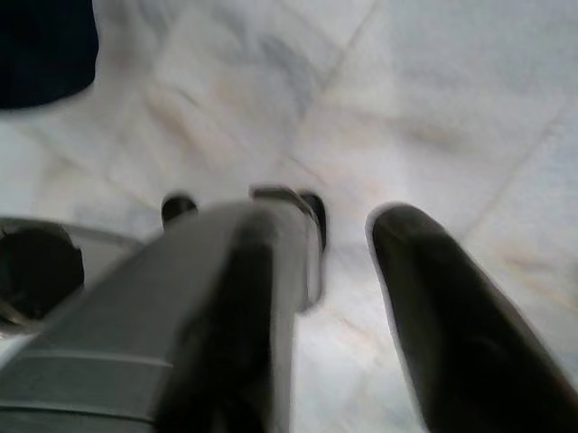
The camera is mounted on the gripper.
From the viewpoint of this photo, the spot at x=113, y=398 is 0.076 m away.
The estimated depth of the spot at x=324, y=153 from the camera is 0.598 m.
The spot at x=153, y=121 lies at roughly 0.640 m from the camera.
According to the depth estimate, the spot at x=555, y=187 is 0.549 m from the camera.
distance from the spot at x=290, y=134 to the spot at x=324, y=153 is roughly 0.065 m
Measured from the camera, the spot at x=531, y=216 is 0.562 m away.
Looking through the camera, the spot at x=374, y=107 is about 0.577 m away.
